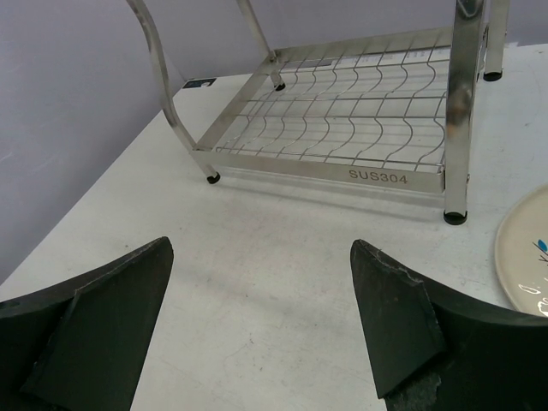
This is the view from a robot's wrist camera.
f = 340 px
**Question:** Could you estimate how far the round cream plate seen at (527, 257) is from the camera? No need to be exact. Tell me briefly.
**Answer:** It's roughly 31 cm from the lens.

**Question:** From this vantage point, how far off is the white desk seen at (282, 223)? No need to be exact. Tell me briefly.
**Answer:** That's 46 cm.

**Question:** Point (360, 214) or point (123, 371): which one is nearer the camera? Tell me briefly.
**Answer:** It's point (123, 371).

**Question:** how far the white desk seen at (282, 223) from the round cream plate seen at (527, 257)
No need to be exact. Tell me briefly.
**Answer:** Looks like 27 cm.

